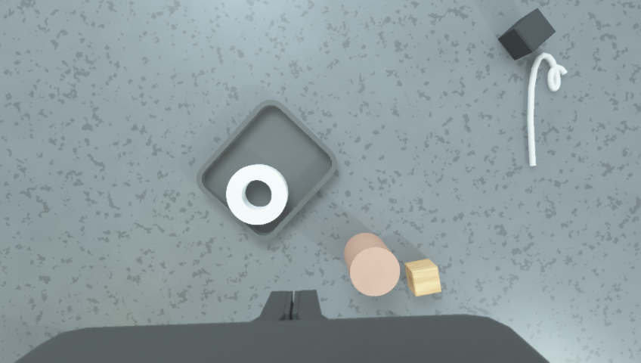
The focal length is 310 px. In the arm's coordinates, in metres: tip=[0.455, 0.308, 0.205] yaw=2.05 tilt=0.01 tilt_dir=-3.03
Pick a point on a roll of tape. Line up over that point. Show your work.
Roll of tape: at (245, 206)
Spot straight below the gripper: (304, 220)
Offset right in the image ≈ -0.061 m
Offset up in the image ≈ 0.023 m
Image right, in the arm's axes = (cos(yaw), sin(yaw)) = (cos(2.05), sin(2.05)) = (-0.461, 0.887)
Image up, in the arm's axes = (-sin(yaw), cos(yaw)) = (-0.887, -0.461)
Move = offset right × image right + offset up × image up = -0.061 × (-0.461, 0.887) + 0.023 × (-0.887, -0.461) = (0.008, -0.065) m
Target = tip + move = (0.455, 0.308) + (0.008, -0.065) = (0.463, 0.243) m
Length of the move = √(0.008² + (-0.065)²) = 0.065 m
Already lined up (within 0.02 m)? 0.065 ≥ 0.02, so no
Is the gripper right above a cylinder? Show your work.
Cylinder: at (371, 265)
Spot straight below the gripper: (304, 220)
Offset right in the image ≈ 0.065 m
Offset up in the image ≈ -0.034 m
Image right, in the arm's axes = (cos(yaw), sin(yaw)) = (cos(2.05), sin(2.05)) = (-0.461, 0.887)
Image up, in the arm's axes = (-sin(yaw), cos(yaw)) = (-0.887, -0.461)
Move = offset right × image right + offset up × image up = 0.065 × (-0.461, 0.887) + (-0.034) × (-0.887, -0.461) = (0.000, 0.073) m
Target = tip + move = (0.455, 0.308) + (0.000, 0.073) = (0.455, 0.381) m
Length of the move = √(0.000² + 0.073²) = 0.073 m
Lined up (within 0.02 m)? 0.073 ≥ 0.02, so no
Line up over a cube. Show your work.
Cube: at (422, 277)
Spot straight below the gripper: (304, 220)
Offset right in the image ≈ 0.126 m
Offset up in the image ≈ -0.060 m
Image right, in the arm's axes = (cos(yaw), sin(yaw)) = (cos(2.05), sin(2.05)) = (-0.461, 0.887)
Image up, in the arm's axes = (-sin(yaw), cos(yaw)) = (-0.887, -0.461)
Move = offset right × image right + offset up × image up = 0.126 × (-0.461, 0.887) + (-0.060) × (-0.887, -0.461) = (-0.005, 0.139) m
Target = tip + move = (0.455, 0.308) + (-0.005, 0.139) = (0.450, 0.447) m
Length of the move = √((-0.005)² + 0.139²) = 0.139 m
Already lined up (within 0.02 m)? 0.139 ≥ 0.02, so no
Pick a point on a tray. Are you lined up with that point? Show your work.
Tray: at (275, 150)
Spot straight below the gripper: (304, 220)
Offset right in the image ≈ -0.030 m
Offset up in the image ≈ 0.081 m
Image right, in the arm's axes = (cos(yaw), sin(yaw)) = (cos(2.05), sin(2.05)) = (-0.461, 0.887)
Image up, in the arm's axes = (-sin(yaw), cos(yaw)) = (-0.887, -0.461)
Move = offset right × image right + offset up × image up = -0.030 × (-0.461, 0.887) + 0.081 × (-0.887, -0.461) = (-0.058, -0.064) m
Target = tip + move = (0.455, 0.308) + (-0.058, -0.064) = (0.397, 0.244) m
Length of the move = √((-0.058)² + (-0.064)²) = 0.086 m
Lined up (within 0.02 m)? 0.086 ≥ 0.02, so no
